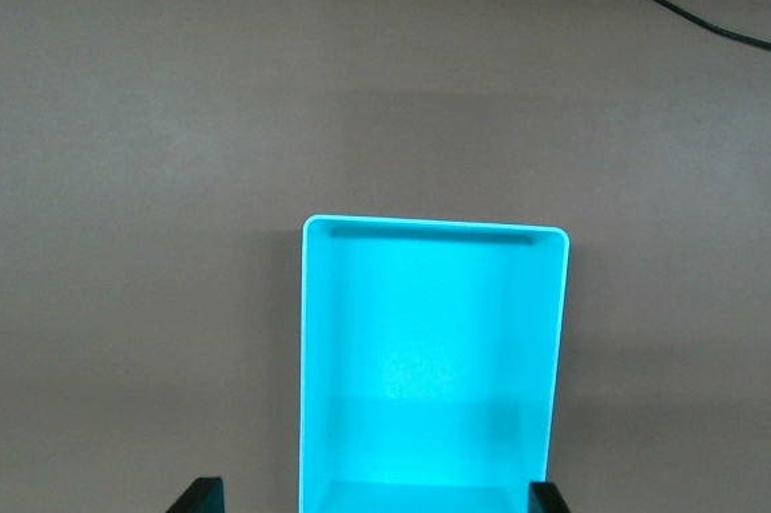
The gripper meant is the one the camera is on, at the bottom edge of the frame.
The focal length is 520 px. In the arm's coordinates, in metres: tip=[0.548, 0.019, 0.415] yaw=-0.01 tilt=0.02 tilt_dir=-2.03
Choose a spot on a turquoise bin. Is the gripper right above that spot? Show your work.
Turquoise bin: at (430, 318)
Where the gripper would land: (404, 312)
Gap right in the image ≈ 0.027 m
Gap up in the image ≈ -0.007 m
Image right, in the arm's axes = (cos(yaw), sin(yaw)) = (cos(-0.01), sin(-0.01)) = (1.000, -0.010)
Image up, in the arm's axes = (-sin(yaw), cos(yaw)) = (0.010, 1.000)
Move = gap right × image right + gap up × image up = 0.027 × (1.000, -0.010) + (-0.007) × (0.010, 1.000) = (0.027, -0.007) m
New position = tip + move = (0.548, 0.019) + (0.027, -0.007) = (0.575, 0.012) m
Length of the move = √(0.027² + (-0.007)²) = 0.028 m
Lined up (within 0.02 m)? 0.028 ≥ 0.02, so no
